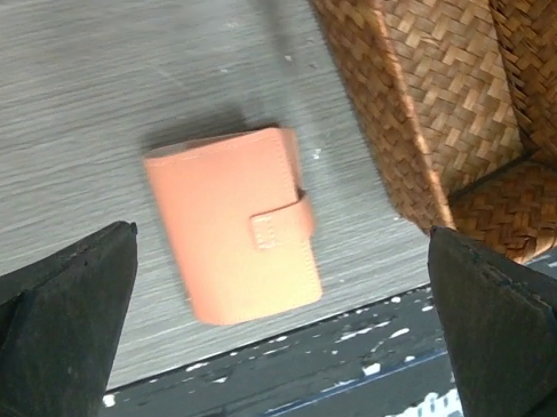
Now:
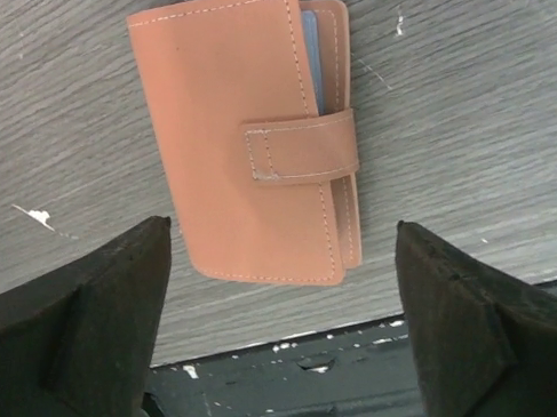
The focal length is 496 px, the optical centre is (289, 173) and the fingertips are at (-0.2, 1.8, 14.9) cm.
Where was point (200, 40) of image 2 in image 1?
[216, 169]
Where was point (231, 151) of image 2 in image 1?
[242, 235]
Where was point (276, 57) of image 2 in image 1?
[272, 172]
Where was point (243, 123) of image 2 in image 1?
[251, 216]
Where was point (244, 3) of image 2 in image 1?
[248, 143]
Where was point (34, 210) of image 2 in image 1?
out of view
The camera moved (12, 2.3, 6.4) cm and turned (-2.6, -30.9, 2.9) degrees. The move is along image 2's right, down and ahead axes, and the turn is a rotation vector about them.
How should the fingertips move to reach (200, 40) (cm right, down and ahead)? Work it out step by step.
In image 1: (216, 169)
Lens distortion: small
Without the rotation = (216, 169) rotated by (2.6, 30.9, -2.9) degrees = (494, 142)
Parallax in x = 494 - 200 = 294 px
Pixels from centre = 494 - 289 = 205 px
Depth = (focal length · move right - pixels from centre · move ahead) / parallax = (496 · 12 - 205 · 6.4) / 294 = (5952 - 1312) / 294 = 4640 / 294 = 15.8 cm
Right of the camera = (x - centre x) · depth / focal length = (200 - 289) · 15.8 / 496 = -2.8 cm
Down from the camera = (y - centre y) · depth / focal length = (40 - 173) · 15.8 / 496 = -4.2 cm
Offset = (right, down, depth) - fingertips = (-2.8, -4.2, 15.8) - (-0.2, 1.8, 14.9) = (-2.6, -6.0, 0.9) cm
If I closed now, would that point be between the fingertips? no
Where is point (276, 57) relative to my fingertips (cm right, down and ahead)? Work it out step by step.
In image 1: (272, 172)
Lens distortion: small
Without the rotation = (272, 172) rotated by (2.6, 30.9, -2.9) degrees = (563, 141)
Parallax in x = 563 - 276 = 287 px
Pixels from centre = 563 - 289 = 274 px
Depth = (focal length · move right - pixels from centre · move ahead) / parallax = (496 · 12 - 274 · 6.4) / 287 = (5952 - 1753.6) / 287 = 4198.4 / 287 = 14.6 cm
Right of the camera = (x - centre x) · depth / focal length = (276 - 289) · 14.6 / 496 = -0.4 cm
Down from the camera = (y - centre y) · depth / focal length = (57 - 173) · 14.6 / 496 = -3.4 cm
Offset = (right, down, depth) - fingertips = (-0.4, -3.4, 14.6) - (-0.2, 1.8, 14.9) = (-0.2, -5.2, -0.3) cm
If I closed now, would that point be between the fingertips? no
